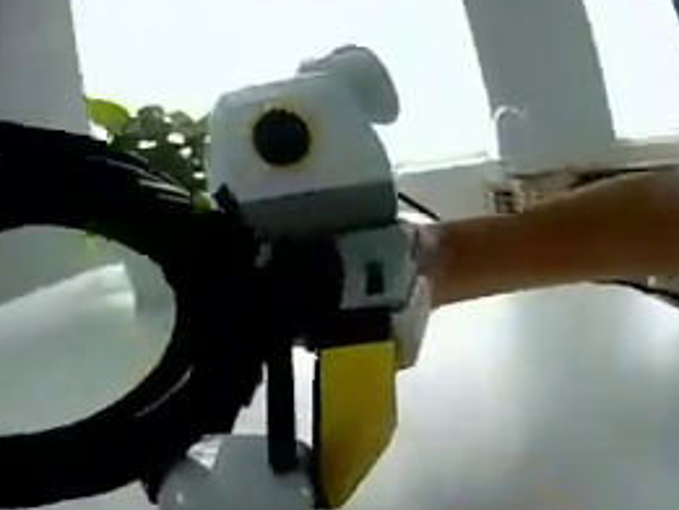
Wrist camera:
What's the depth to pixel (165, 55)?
2.24 m.
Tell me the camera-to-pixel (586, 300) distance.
0.51 m.
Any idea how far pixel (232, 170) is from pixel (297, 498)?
0.13 m.
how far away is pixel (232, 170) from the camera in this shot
0.21 m.
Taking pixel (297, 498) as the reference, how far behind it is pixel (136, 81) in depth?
2.13 m.
